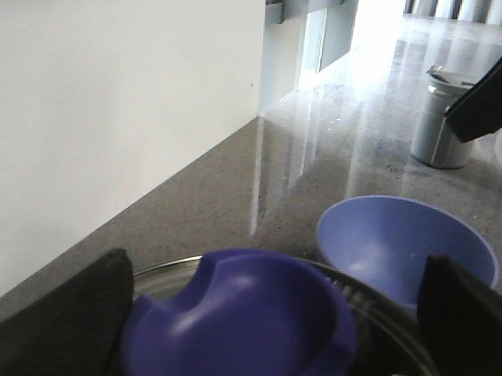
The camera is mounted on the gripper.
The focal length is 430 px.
Compute the distance between the fingertips and the smooth purple-blue dished knob.
1.6 cm.
In this wrist-cam shot, is the bowl at pixel (379, 239) right of the fingers?
A. No
B. Yes
B
How far ahead of your fingertips is the bowl at pixel (379, 239), counting only the way the gripper faces?
A. 79.5 cm
B. 46.7 cm
C. 135.3 cm
D. 27.5 cm
D
